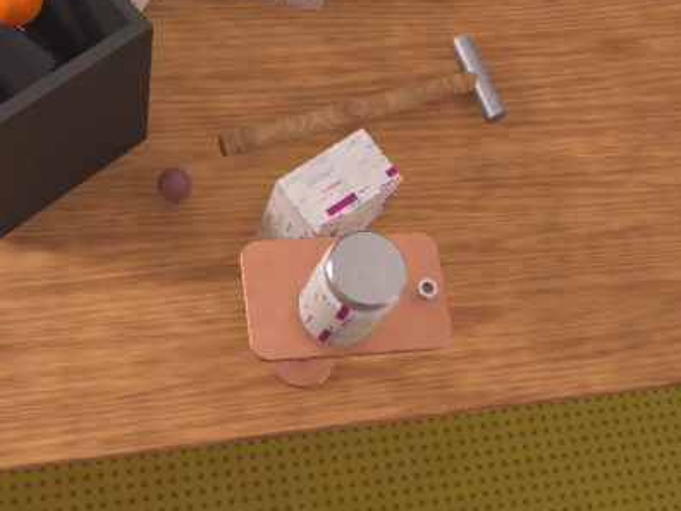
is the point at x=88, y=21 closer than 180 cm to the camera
Yes.

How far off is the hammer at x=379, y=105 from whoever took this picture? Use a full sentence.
The hammer at x=379, y=105 appears at a camera distance of 106.1 cm.

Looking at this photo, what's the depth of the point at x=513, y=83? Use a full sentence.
In camera coordinates, the point at x=513, y=83 has a depth of 114.3 cm.

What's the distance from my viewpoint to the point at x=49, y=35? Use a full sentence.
The picture puts the point at x=49, y=35 at a depth of 99.8 cm.

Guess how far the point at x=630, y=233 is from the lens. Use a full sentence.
The camera sees the point at x=630, y=233 at a depth of 110.5 cm.

